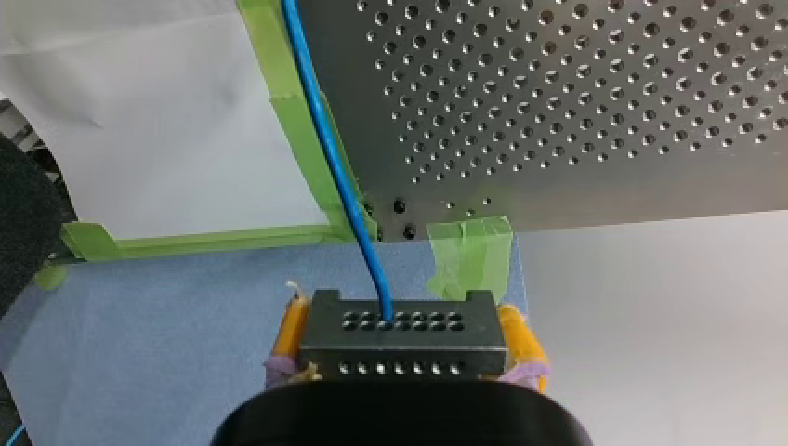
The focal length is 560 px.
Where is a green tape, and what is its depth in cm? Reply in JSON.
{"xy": [471, 244], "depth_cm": 48.8}
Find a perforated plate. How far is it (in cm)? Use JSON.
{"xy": [560, 114], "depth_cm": 38.8}
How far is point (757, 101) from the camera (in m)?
0.361
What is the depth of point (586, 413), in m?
0.738
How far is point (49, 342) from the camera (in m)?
0.687
